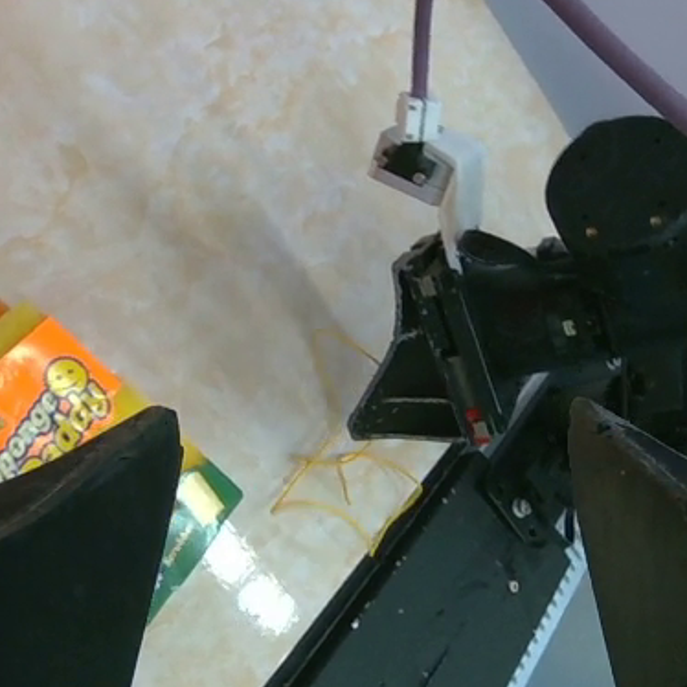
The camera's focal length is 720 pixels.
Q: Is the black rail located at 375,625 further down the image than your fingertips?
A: Yes.
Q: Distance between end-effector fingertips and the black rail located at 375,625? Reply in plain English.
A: Something like 0.307 meters.
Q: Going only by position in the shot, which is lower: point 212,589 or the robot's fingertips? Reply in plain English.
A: Point 212,589 is lower in the shot.
